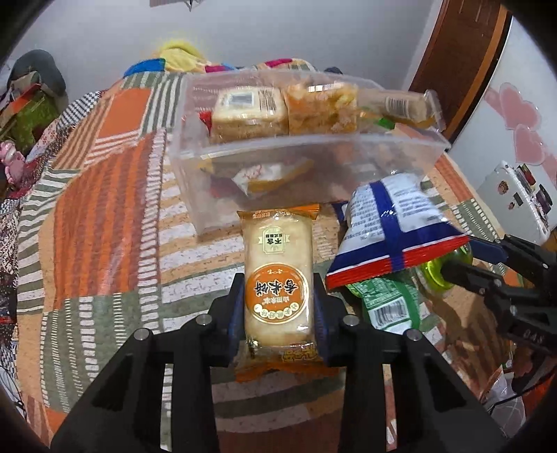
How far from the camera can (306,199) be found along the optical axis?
173 millimetres

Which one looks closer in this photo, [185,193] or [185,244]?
[185,193]

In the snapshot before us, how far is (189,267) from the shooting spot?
145 mm

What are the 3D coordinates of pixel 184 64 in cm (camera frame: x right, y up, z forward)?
(-31.1, 53.1, 50.6)

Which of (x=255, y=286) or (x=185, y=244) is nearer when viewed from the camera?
(x=255, y=286)

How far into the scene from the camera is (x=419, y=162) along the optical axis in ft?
0.573

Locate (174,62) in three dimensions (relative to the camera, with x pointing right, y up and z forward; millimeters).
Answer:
(-342, 534, 483)

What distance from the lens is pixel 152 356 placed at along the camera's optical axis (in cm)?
5.6

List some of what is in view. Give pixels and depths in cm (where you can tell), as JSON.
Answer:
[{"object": "white appliance", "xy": [518, 202]}, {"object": "orange rice cracker pack", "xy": [277, 279], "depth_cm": 10.1}, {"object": "clear plastic bin", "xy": [296, 174]}, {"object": "wooden door", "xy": [452, 63]}, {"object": "green packet", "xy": [386, 303], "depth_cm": 10.8}]

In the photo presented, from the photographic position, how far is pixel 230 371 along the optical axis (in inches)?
4.21

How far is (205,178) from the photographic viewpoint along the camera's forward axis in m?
0.118

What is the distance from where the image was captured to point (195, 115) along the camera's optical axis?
21.9 cm

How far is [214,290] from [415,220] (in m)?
0.133

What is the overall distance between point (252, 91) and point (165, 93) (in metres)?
0.389

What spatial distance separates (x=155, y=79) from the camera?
42.0 centimetres

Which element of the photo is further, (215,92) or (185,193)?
(215,92)

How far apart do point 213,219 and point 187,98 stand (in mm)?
106

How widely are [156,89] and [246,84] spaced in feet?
1.283
